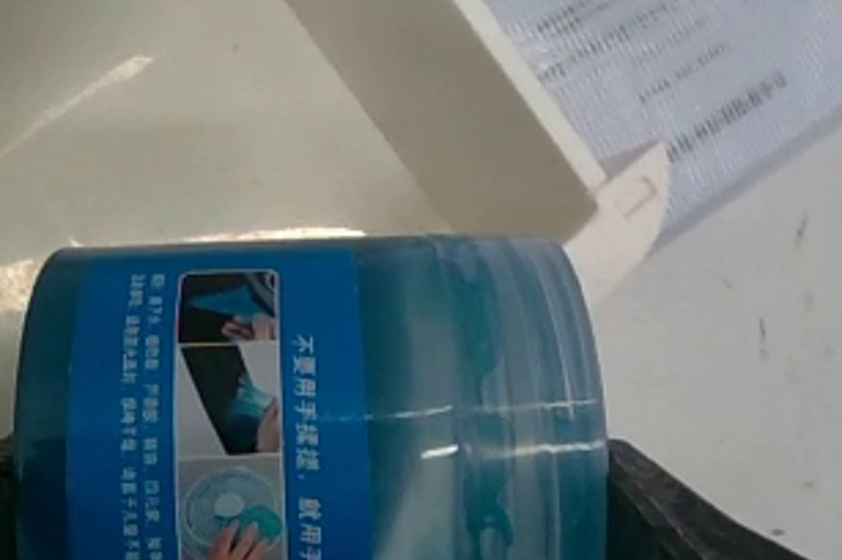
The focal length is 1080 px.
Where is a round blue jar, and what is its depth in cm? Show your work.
Position in the image: (314, 465)
Edge pixels: (19, 478), (605, 453)
Apparent span = √((605 − 19)² + (478 − 453)²) = 587 px
Physical span ≈ 6.9 cm
Depth = focal length × physical span ÷ apparent span = 1080 × 6.9 ÷ 587 = 12.7 cm
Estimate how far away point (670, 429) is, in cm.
37.5
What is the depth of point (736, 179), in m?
0.38
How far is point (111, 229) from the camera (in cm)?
24.7
